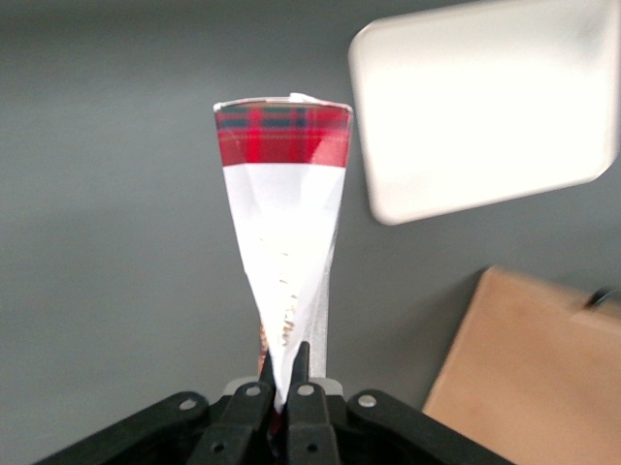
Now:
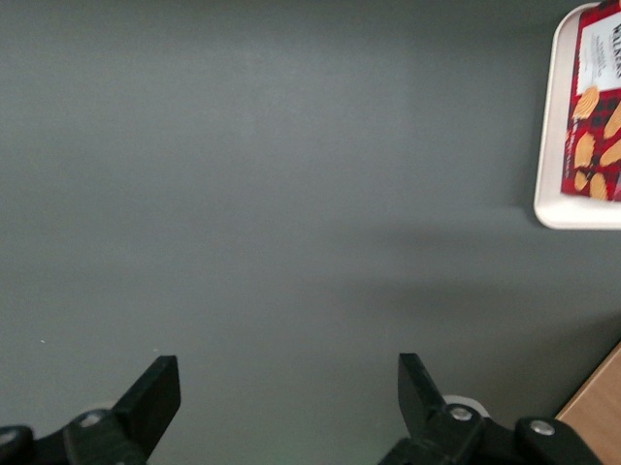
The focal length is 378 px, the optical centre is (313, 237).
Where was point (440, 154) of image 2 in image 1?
hidden
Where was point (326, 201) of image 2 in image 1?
[179, 244]
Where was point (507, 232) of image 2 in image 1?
[356, 235]
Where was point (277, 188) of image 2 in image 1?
[125, 242]
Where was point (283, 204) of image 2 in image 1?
[136, 257]
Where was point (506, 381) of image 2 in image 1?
[389, 362]
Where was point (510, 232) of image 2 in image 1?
[359, 234]
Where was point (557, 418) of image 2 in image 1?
[436, 379]
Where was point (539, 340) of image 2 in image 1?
[406, 320]
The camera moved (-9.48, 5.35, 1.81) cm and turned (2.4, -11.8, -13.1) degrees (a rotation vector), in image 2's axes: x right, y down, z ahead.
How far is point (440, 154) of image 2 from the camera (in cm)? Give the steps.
In image 1: hidden, so can't triangulate
Estimated depth ≈ 50.1 cm
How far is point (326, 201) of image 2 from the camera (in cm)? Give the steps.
In image 1: (179, 244)
Lens distortion: small
Corrected for the turn = (179, 244) rotated by (-2.4, 11.8, 13.1) degrees = (261, 239)
Shift in x = 261 − 326 = -65 px
Pixels from centre = 261 − 313 = -52 px
Depth = (focal length × move right − pixels from centre × move ahead) ÷ shift = (378 × (-9.48) − (-52) × 1.81) ÷ (-65) = (-3583.44 − (-94.12)) ÷ (-65) = -3489.32 ÷ (-65) = 53.7 cm
